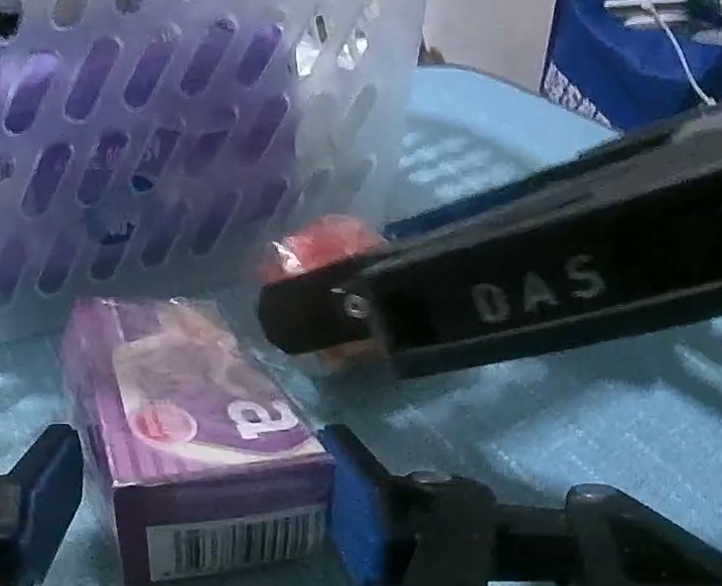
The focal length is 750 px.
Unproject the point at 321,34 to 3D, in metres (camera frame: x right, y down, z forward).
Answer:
(-0.010, -0.076, 0.215)

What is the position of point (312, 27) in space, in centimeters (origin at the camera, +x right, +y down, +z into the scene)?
(-1.2, -7.7, 21.1)

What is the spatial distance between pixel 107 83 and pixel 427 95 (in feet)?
0.806

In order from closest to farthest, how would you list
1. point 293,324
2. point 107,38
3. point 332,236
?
1. point 293,324
2. point 107,38
3. point 332,236

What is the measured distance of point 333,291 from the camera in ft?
0.473

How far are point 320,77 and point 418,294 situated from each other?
4.91 inches

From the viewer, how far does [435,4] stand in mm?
1059

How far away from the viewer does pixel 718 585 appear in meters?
0.075

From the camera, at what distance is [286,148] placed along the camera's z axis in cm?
23.2

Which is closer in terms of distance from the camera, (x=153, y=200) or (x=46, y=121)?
(x=46, y=121)

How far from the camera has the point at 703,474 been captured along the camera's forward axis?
181 millimetres

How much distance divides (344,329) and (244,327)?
0.091 metres

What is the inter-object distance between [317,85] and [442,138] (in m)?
0.137

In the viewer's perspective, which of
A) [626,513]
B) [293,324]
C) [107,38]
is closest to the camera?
[626,513]

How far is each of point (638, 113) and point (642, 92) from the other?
0.066 ft

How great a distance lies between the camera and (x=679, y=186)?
97mm

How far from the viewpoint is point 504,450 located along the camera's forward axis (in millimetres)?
190

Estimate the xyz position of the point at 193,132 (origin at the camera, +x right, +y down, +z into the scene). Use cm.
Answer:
(-4.7, -4.6, 21.0)

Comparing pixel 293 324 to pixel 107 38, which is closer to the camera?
pixel 293 324

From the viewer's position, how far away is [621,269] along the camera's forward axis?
0.104 meters

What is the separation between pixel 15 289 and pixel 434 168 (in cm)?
18.6

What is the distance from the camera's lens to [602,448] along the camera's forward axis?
0.623 feet

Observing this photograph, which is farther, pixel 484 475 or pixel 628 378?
pixel 628 378
